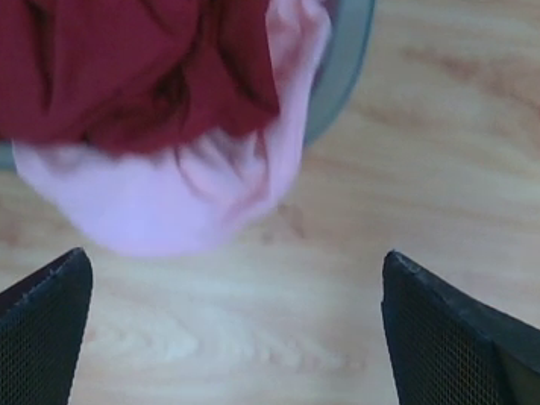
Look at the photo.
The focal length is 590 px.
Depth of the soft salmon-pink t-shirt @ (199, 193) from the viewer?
27.8 cm
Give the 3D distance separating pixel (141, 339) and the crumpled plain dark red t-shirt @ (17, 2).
21.0 cm
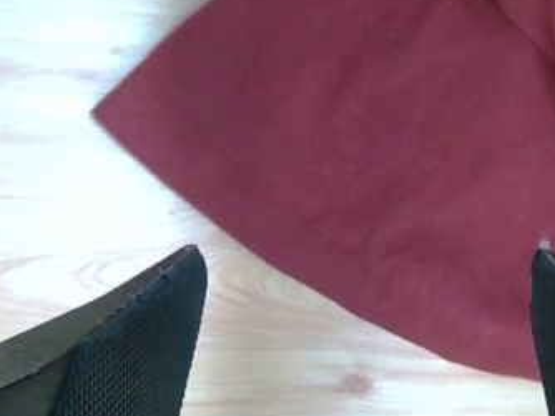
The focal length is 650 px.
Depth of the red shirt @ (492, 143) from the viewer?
27.8 cm
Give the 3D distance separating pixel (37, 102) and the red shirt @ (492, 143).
18.7 cm
